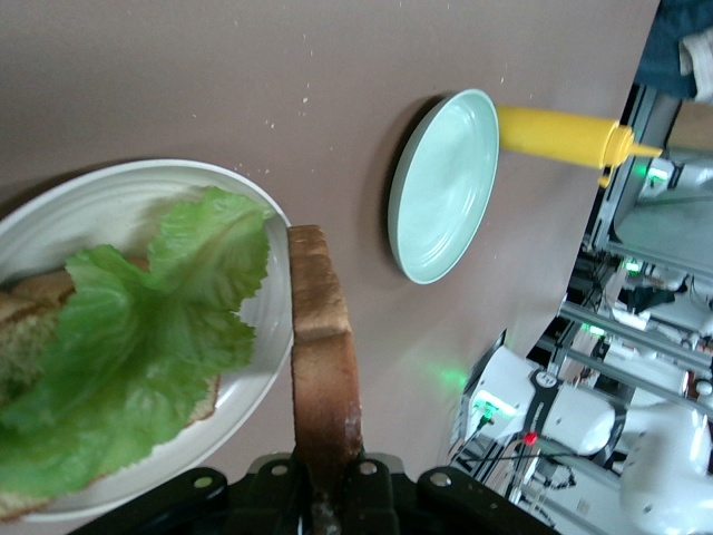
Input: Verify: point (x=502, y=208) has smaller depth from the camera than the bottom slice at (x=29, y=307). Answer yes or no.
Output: no
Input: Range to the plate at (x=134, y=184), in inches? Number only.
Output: 8.3
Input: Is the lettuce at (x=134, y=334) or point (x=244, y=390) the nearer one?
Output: lettuce at (x=134, y=334)
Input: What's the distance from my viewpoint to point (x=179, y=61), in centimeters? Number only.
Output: 21.8
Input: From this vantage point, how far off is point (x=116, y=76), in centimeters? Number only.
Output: 19.8
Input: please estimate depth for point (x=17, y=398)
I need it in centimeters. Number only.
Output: 17.2
